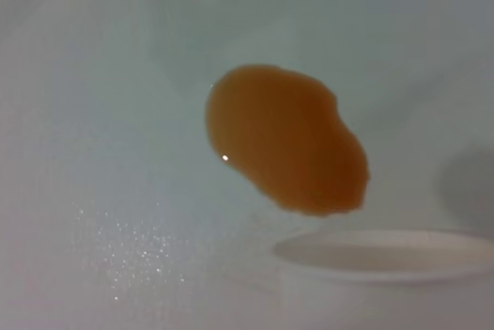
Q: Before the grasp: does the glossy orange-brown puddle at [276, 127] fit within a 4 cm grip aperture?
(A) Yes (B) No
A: (B)
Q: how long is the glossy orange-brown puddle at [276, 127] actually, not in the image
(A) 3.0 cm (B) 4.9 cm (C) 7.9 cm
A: (C)
